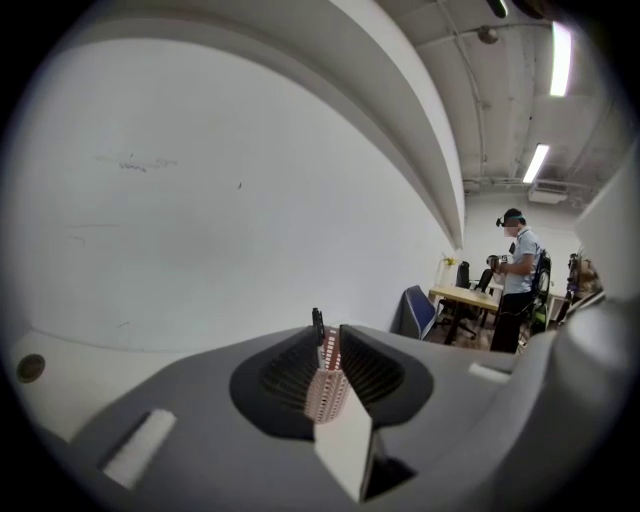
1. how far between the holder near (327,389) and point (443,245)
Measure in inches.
approx. 74.3 in
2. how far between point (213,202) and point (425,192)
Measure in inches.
approx. 42.9 in
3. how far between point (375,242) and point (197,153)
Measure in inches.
approx. 19.6 in
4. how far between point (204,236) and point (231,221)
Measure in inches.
approx. 1.9 in
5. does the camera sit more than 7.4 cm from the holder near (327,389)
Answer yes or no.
yes
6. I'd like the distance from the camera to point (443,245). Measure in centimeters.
approx. 141.9 cm
